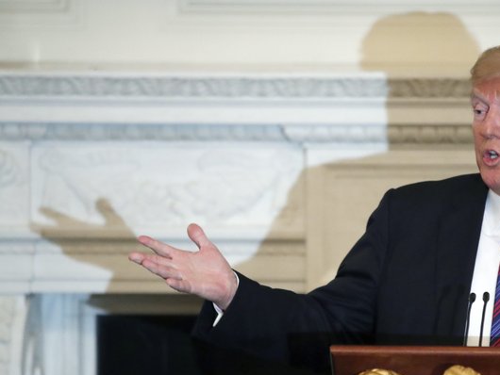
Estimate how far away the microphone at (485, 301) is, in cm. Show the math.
Edges: (486, 291), (481, 345)
True size across the line of sight ≈ 8.8 cm
Size in pixels = √((486 - 481)² + (345 - 291)²) = 54 px
Focal length ≈ 4620 px
Depth = focal length · true size / size in pixels = 4620 · 8.8 / 54 = 752.9 cm
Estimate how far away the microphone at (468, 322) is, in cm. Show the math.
Edges: (472, 292), (466, 345)
True size across the line of sight ≈ 9.0 cm
Size in pixels = √((472 - 466)² + (345 - 292)²) = 53 px
Depth = focal length · true size / size in pixels = 4620 · 9.0 / 53 = 784.5 cm
